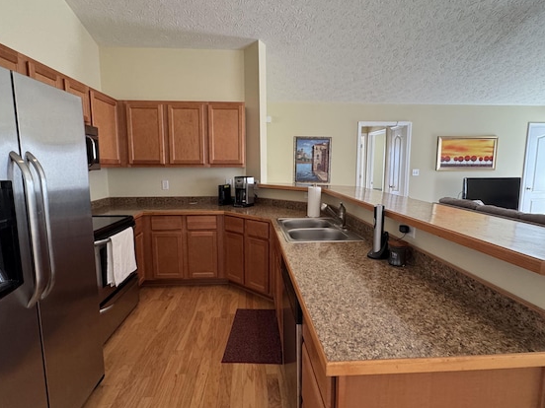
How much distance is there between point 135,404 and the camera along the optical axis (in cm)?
160

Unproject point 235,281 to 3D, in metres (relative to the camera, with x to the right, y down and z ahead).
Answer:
(-0.41, 0.85, 3.04)

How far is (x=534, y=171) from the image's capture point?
532 centimetres

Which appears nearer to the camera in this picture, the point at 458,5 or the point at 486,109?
the point at 458,5

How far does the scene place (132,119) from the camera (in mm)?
3150

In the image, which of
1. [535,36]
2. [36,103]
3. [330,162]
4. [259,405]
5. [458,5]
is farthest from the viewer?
[330,162]

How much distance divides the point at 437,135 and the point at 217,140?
4172 mm

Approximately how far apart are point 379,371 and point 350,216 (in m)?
1.53

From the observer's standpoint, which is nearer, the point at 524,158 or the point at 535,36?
the point at 535,36

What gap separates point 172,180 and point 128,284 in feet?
4.92

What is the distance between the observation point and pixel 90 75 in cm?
306

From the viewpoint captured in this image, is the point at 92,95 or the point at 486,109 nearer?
the point at 92,95

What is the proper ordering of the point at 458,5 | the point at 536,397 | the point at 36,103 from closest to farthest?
the point at 536,397 → the point at 36,103 → the point at 458,5

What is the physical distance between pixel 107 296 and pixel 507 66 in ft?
18.6

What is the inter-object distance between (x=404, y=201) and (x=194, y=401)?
181cm

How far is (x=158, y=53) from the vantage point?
3.30 metres

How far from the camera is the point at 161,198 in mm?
3559

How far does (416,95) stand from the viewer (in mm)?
4657

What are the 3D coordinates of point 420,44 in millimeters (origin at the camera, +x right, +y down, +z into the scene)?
(1833, -1983, 3388)

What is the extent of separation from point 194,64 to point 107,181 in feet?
6.01

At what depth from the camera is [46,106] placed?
1231 millimetres

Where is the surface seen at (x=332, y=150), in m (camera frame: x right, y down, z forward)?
(1.09, -0.98, 5.00)

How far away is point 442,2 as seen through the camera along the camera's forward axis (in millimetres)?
2709
